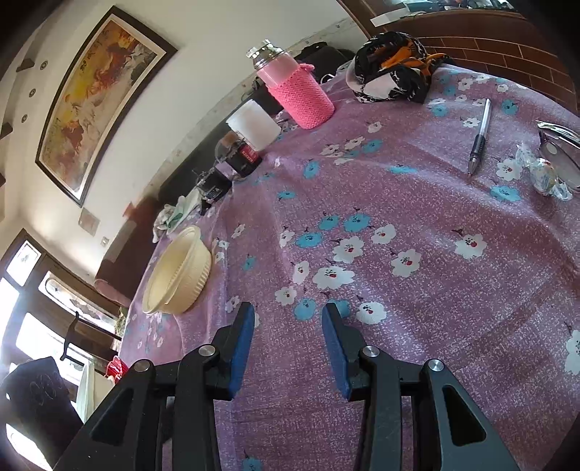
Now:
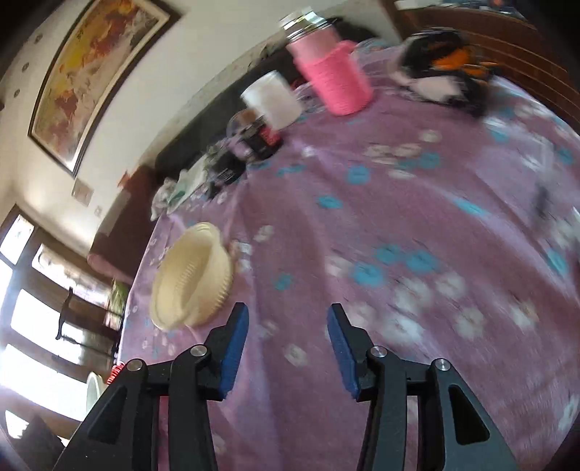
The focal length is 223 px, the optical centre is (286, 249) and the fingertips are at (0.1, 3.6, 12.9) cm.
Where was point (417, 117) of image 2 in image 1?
[367, 116]
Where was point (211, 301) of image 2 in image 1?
[190, 287]
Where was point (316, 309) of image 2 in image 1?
[270, 278]
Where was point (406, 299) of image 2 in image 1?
[341, 253]
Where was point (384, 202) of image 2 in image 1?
[329, 184]
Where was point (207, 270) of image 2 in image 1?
[187, 258]
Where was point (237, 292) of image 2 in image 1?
[213, 279]
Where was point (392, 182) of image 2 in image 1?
[337, 168]
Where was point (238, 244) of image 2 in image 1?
[217, 241]
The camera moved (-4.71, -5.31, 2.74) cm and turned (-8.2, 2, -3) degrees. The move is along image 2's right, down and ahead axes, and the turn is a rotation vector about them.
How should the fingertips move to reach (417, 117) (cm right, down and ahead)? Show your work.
Match in image 1: (367, 116)
Lens distortion: too large to triangulate
Depth ≈ 20.4 cm
Right of the camera ≈ 16.3 cm
Down from the camera ≈ -16.3 cm
Offset = (right, down, depth) - fingertips = (16.3, -16.3, 20.4) - (0.1, 3.6, 12.9) = (16.2, -19.9, 7.5) cm
Between the fingers? no
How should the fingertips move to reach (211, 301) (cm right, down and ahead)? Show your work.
Match in image 1: (190, 287)
Lens distortion: small
Corrected for the turn = (190, 287) rotated by (8.2, -2, 3) degrees = (181, 250)
Shift in y = 250 - 301 = -51 px
Pixels from centre = 250 - 249 = 1 px
Depth = (focal length × move down - pixels from centre × move ahead) / shift = (223 × (-5.31) - 1 × 2.74) / (-51) = (-1184.13 - 2.74) / (-51) = -1186.87 / (-51) = 23.3 cm
Right of the camera ≈ -8.3 cm
Down from the camera ≈ 5.7 cm
Offset = (right, down, depth) - fingertips = (-8.3, 5.7, 23.3) - (0.1, 3.6, 12.9) = (-8.4, 2.1, 10.4) cm
Between the fingers? no
